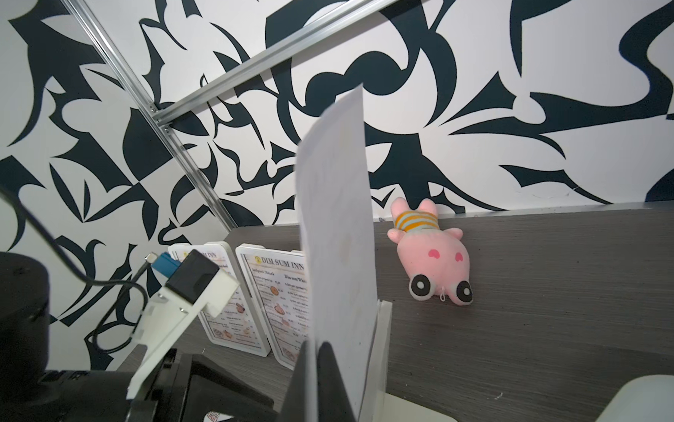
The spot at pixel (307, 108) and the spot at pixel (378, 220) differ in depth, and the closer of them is the spot at pixel (307, 108).
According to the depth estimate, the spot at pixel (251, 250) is 35 cm from the camera.
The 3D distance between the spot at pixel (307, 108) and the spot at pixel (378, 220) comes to 32 cm.
